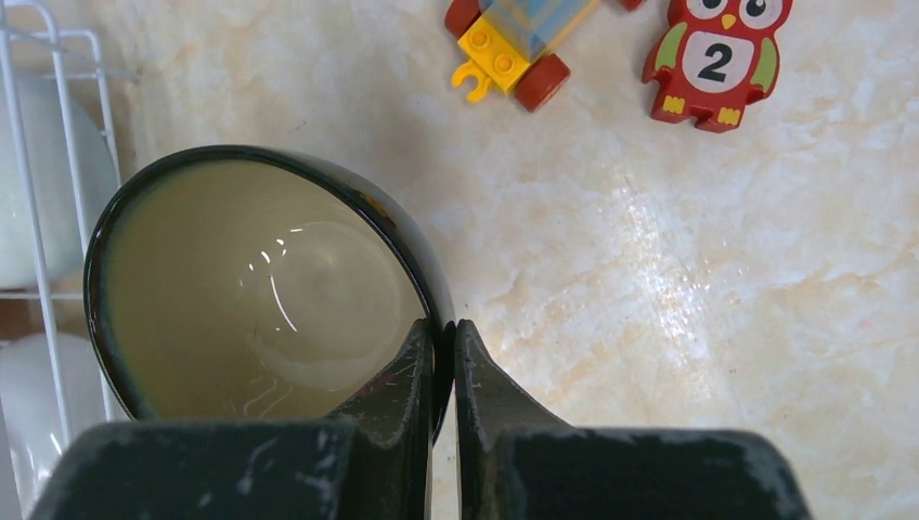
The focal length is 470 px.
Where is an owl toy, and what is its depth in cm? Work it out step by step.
Position in the image: (713, 59)
Endpoints: (654, 46), (778, 71)
Size in pixels = √((778 - 654)² + (71 - 46)²) = 126 px
Physical size ≈ 5.5 cm
Depth = focal length × physical size / size in pixels = 470 × 5.5 / 126 = 20.5 cm
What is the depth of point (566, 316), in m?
0.255
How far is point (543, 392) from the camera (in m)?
0.263
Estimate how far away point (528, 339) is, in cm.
26.0
